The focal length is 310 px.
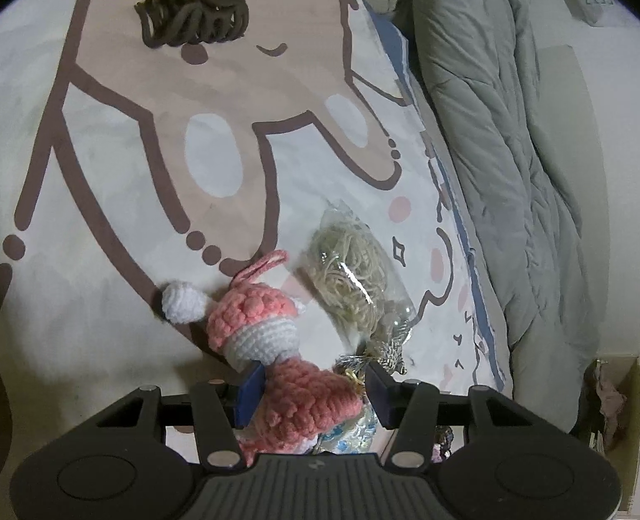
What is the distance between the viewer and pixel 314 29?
28.1cm

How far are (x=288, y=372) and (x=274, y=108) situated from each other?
211mm

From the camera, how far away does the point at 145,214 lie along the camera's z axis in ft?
0.521

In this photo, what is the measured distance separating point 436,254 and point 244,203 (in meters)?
0.285

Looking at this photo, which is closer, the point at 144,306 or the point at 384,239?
the point at 144,306

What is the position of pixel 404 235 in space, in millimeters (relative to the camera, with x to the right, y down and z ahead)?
(97, -30, 350)

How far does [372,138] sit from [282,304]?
24.7cm

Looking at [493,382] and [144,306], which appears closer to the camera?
[144,306]

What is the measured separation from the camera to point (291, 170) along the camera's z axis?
24.7 centimetres

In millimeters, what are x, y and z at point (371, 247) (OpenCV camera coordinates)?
(45, -11, 270)

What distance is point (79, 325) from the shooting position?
125mm

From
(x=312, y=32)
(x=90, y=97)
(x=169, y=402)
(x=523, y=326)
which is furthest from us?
(x=523, y=326)

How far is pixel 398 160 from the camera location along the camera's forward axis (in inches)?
13.91

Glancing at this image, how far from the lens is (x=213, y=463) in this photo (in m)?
0.054

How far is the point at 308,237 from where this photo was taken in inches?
9.86

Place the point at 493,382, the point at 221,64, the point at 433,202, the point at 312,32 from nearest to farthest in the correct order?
the point at 221,64 → the point at 312,32 → the point at 433,202 → the point at 493,382

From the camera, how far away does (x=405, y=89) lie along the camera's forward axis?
0.376 m

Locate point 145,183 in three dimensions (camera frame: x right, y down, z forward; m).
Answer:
(-0.102, -0.048, 0.160)

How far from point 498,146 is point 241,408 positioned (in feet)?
2.087

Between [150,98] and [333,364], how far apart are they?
0.248 meters

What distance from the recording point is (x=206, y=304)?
0.171 metres

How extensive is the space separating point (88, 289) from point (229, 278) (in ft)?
0.295

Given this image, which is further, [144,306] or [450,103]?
[450,103]
